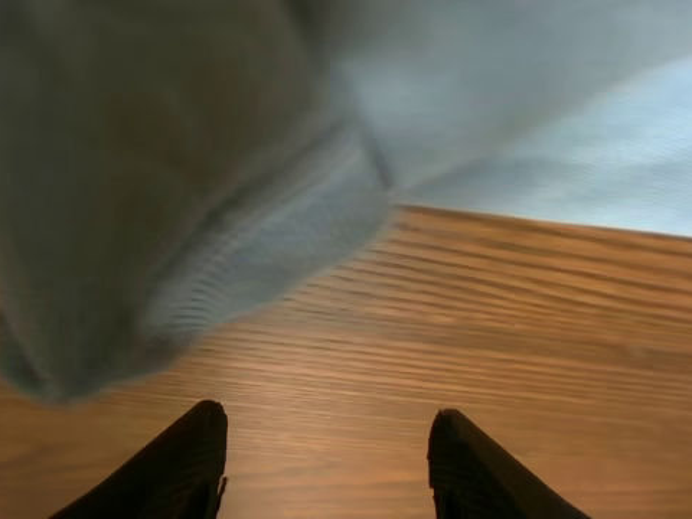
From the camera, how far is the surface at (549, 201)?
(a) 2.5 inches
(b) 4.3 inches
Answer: (b) 4.3 inches
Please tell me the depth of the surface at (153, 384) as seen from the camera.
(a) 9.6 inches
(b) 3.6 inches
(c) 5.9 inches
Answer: (c) 5.9 inches
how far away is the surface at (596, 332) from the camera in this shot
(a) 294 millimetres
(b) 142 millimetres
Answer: (b) 142 millimetres
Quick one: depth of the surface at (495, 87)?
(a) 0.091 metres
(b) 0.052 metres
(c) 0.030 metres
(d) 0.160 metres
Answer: (a) 0.091 metres
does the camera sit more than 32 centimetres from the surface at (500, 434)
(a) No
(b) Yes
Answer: (a) No
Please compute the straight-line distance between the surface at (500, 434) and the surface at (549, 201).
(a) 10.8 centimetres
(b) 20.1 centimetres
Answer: (a) 10.8 centimetres
